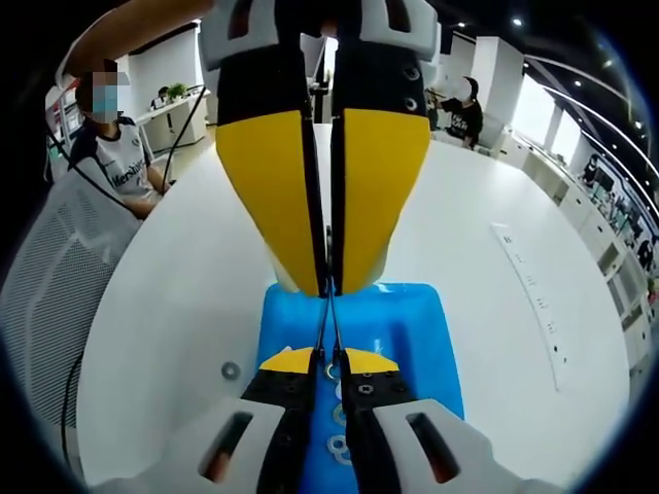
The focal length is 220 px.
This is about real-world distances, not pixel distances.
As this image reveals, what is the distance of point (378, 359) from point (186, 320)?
17.5 cm

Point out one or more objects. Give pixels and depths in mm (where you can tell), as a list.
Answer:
- container (412, 350): 156 mm
- thin metal tweezers (336, 331)
- small ring (328, 371)

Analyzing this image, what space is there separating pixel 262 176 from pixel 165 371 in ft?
0.640

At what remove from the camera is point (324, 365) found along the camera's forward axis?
15.2cm

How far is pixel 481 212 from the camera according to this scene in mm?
327

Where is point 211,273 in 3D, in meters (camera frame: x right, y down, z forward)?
(-0.126, 0.022, 0.204)

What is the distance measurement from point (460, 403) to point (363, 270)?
0.376 feet

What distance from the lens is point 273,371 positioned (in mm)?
79

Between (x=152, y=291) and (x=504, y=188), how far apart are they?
28.99 inches

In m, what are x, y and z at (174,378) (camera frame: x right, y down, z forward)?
(-0.133, 0.107, 0.126)

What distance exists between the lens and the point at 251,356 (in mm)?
154

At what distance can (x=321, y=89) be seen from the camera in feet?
2.139

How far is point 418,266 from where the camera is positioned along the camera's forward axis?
0.232m

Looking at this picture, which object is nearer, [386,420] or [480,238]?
[386,420]

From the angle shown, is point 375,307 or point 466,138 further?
point 466,138

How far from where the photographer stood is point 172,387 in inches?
4.71

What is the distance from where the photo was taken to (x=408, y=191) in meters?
0.049
